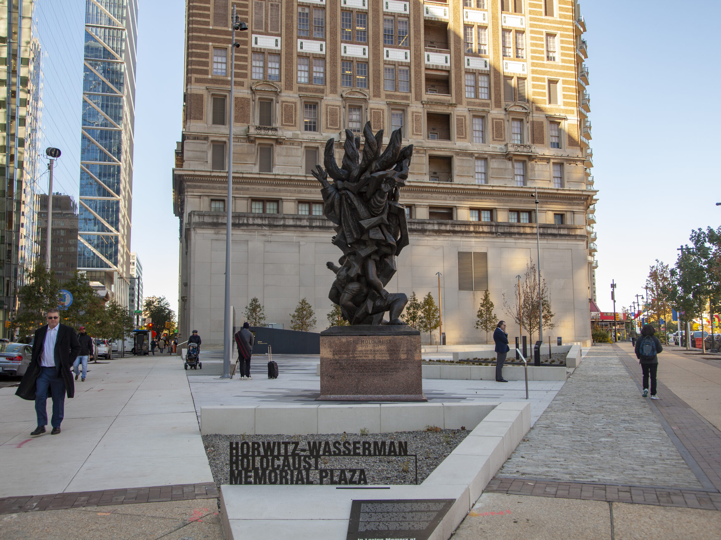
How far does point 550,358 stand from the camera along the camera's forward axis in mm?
26640

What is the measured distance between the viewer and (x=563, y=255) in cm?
5897

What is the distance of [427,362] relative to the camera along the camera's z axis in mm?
24265

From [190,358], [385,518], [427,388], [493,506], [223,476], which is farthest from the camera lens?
[190,358]

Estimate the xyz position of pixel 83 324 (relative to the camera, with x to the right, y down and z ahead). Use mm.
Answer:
(-16043, 3178, 35854)

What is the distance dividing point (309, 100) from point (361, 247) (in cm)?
4597

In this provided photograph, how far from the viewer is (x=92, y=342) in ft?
119

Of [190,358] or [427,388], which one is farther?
[190,358]

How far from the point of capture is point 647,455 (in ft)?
26.3

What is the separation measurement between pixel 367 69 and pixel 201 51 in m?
15.3

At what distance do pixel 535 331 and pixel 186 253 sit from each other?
32079mm

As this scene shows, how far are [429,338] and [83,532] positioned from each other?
165 feet

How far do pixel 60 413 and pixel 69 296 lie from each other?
50.4 ft

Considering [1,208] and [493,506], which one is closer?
[493,506]

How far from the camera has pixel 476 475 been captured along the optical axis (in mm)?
5712

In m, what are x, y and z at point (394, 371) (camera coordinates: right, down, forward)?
(0.66, 2.00, 12.21)

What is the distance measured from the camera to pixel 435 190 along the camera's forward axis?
5802 cm

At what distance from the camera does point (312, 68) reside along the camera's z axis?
189 ft

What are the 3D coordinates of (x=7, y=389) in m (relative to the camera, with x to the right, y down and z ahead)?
(-10.72, 3.63, 18.79)

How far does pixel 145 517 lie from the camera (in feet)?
17.9

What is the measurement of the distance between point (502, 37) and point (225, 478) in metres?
63.3

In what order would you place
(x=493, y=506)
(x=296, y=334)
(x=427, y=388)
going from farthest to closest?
1. (x=296, y=334)
2. (x=427, y=388)
3. (x=493, y=506)

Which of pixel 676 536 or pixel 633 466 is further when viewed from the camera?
pixel 633 466
